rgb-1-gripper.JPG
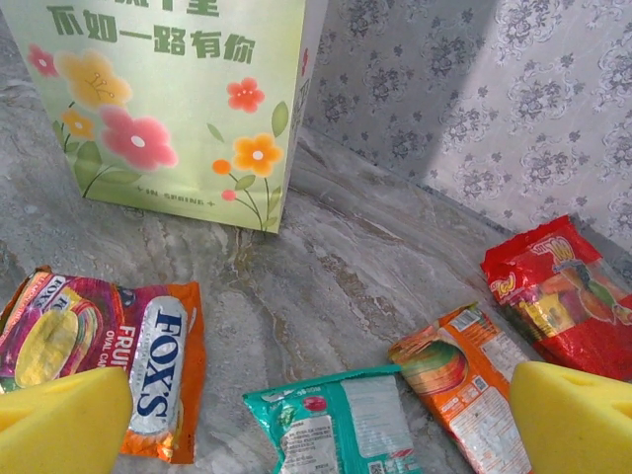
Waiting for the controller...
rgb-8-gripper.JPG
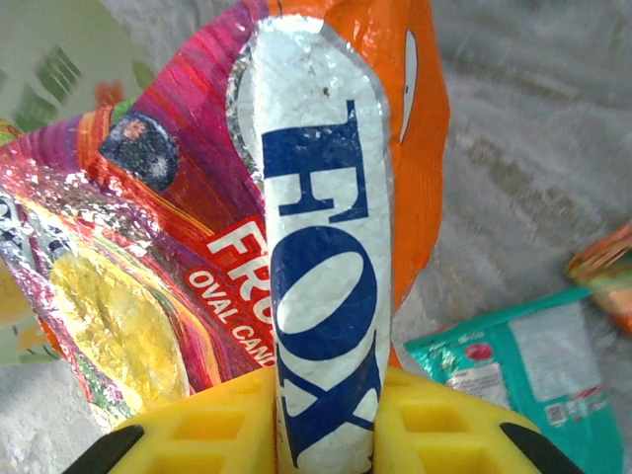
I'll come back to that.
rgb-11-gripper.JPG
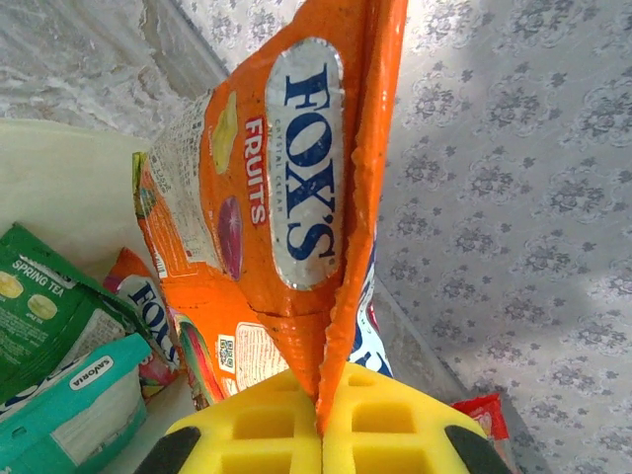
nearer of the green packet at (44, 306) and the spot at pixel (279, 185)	the spot at pixel (279, 185)
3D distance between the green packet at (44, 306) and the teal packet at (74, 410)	3 inches
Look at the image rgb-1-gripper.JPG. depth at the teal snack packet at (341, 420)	11 inches
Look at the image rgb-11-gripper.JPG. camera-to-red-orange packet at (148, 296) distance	13 inches
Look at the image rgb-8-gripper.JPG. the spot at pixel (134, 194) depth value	3 inches
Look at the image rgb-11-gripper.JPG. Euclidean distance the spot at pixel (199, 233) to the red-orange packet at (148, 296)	9 inches
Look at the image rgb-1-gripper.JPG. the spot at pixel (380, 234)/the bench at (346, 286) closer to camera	the bench at (346, 286)
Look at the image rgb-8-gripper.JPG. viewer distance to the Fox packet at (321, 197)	2 inches
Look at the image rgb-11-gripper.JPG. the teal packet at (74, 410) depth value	8 inches
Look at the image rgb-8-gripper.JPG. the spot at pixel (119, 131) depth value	3 inches
